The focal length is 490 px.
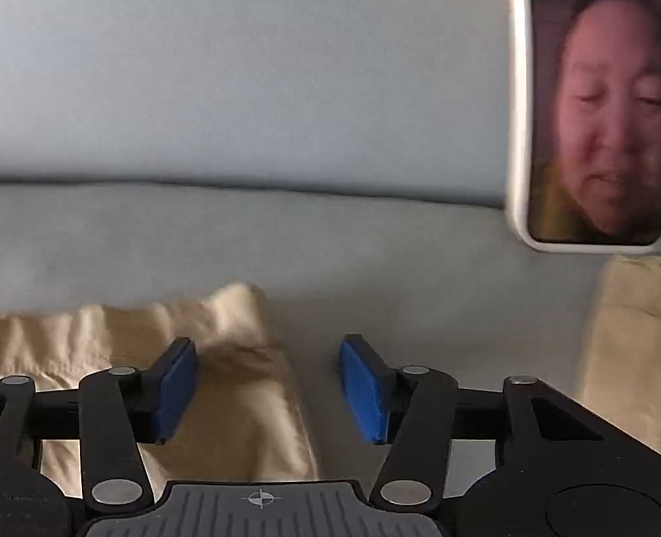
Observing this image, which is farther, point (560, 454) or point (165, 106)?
point (165, 106)

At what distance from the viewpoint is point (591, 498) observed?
0.06m

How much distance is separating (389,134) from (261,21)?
59mm

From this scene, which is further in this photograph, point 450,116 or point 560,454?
point 450,116

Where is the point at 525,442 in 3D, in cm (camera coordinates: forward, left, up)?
(7.1, -3.2, -2.8)

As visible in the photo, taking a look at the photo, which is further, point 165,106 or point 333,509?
point 165,106

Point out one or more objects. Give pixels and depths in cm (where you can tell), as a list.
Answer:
- phone (597, 49)
- backrest (125, 23): 15.0 cm

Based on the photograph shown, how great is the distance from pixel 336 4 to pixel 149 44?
0.07 meters

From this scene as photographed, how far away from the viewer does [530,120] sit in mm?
150

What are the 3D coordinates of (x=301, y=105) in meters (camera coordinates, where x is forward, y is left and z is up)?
(0.165, 0.009, 0.057)

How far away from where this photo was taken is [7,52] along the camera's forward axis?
160 millimetres

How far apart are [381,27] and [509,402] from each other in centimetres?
11.7

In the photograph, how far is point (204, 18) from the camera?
14.7 centimetres

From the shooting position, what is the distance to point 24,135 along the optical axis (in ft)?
0.60

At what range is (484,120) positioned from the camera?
0.519ft

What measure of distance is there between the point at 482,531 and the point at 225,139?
160 millimetres

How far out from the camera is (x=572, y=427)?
0.247ft

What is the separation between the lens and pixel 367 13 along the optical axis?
0.14 meters
